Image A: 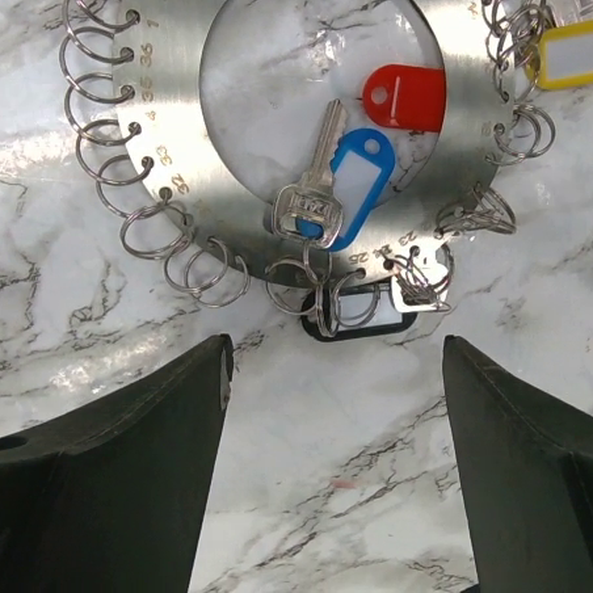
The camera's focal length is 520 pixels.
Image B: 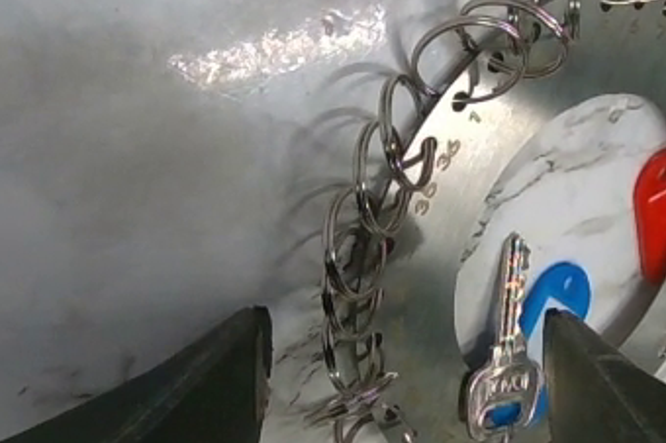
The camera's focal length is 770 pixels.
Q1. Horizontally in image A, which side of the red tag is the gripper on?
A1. left

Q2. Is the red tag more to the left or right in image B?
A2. right

